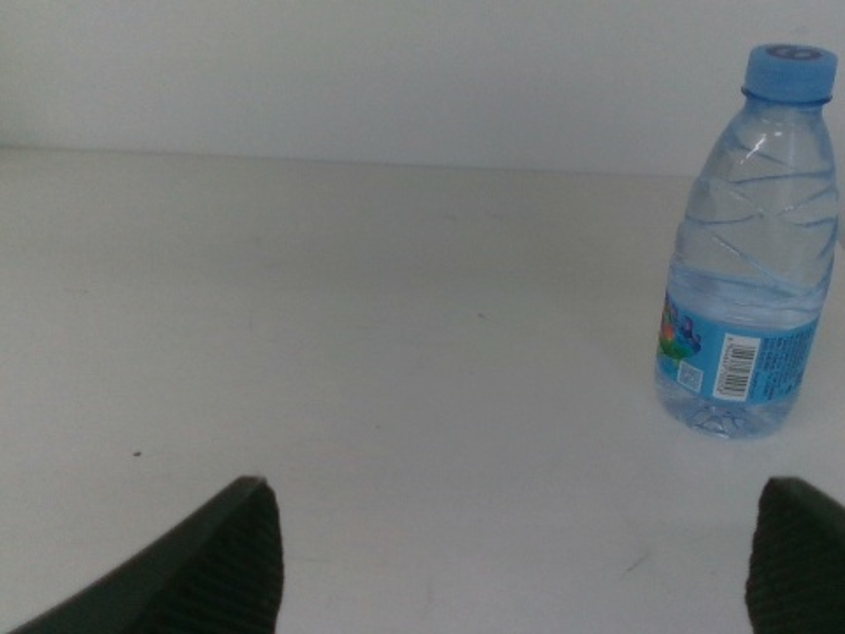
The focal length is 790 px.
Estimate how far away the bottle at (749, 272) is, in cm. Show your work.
Real size ~ 16.6 cm
Opposite edges: (717, 435), (795, 45)
Size in pixels = sqrt((795 - 717)**2 + (435 - 45)**2) = 398 px
Distance from the camera = focal length * real size / size in pixels = 790 * 16.6 / 398 = 32.9 cm
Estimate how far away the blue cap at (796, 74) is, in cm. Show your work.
Real size ~ 3.0 cm
Opposite edges: (749, 65), (834, 82)
Size in pixels = sqrt((834 - 749)**2 + (82 - 65)**2) = 87 px
Distance from the camera = focal length * real size / size in pixels = 790 * 3.0 / 87 = 27.2 cm
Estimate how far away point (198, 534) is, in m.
0.094
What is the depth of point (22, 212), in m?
0.537
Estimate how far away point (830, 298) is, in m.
0.478
